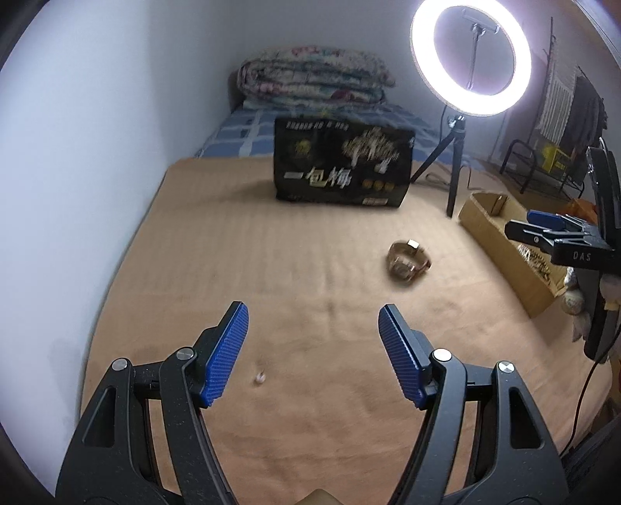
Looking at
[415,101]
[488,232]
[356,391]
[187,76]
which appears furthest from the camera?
[415,101]

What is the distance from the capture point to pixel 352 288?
295 millimetres

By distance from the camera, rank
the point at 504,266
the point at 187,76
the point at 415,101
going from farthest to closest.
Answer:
1. the point at 415,101
2. the point at 187,76
3. the point at 504,266

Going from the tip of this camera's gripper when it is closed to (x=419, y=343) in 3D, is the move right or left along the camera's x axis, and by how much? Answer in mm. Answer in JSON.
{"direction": "right", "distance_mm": 42}

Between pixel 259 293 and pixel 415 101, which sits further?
pixel 415 101

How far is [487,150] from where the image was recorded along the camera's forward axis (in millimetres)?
1682

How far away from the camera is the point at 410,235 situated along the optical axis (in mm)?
374

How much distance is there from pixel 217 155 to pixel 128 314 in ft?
1.614

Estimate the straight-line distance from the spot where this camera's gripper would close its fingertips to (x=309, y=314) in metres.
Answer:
0.143

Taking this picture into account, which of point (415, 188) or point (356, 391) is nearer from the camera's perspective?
point (356, 391)

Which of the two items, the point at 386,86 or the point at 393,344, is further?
the point at 386,86

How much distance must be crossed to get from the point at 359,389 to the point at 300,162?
33.4 centimetres

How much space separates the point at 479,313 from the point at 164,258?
46.0 centimetres

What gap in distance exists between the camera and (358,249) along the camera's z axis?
1.135 ft

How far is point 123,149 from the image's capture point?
0.941ft

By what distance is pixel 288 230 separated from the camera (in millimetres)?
366

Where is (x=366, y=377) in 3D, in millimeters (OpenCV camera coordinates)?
(57, 136, 215)

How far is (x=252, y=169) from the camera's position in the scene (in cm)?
49.8

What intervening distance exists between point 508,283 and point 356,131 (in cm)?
36.5

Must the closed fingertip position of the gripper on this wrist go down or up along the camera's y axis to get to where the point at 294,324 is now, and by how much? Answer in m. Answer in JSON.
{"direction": "down", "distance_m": 0.053}

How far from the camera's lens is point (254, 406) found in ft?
0.617

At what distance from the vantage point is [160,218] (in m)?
0.363

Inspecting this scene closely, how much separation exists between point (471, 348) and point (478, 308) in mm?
69

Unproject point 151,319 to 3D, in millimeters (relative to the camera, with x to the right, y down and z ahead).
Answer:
(-194, 91, 235)

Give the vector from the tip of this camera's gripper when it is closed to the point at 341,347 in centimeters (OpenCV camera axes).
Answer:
(3.2, 7.4, 10.9)

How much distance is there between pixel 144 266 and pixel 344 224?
32.0 cm

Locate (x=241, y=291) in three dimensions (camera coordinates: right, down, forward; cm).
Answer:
(-8.6, 5.6, 28.1)
